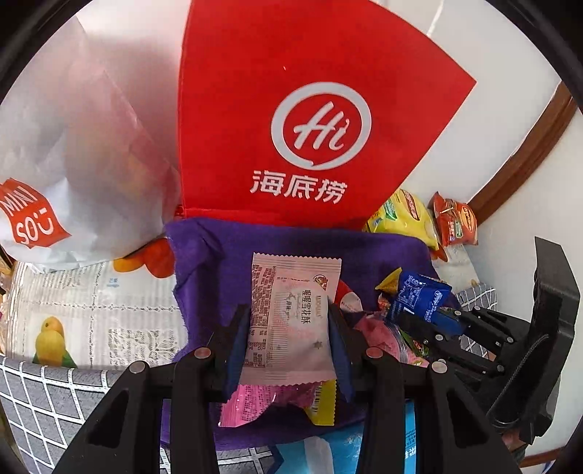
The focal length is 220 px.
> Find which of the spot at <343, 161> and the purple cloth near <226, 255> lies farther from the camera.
The purple cloth near <226, 255>.
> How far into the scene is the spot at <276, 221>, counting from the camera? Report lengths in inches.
9.7 inches.
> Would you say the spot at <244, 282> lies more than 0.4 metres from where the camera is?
No.
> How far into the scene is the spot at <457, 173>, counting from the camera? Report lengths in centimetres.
37.4 centimetres.
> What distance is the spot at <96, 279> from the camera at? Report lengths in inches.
7.1 inches.
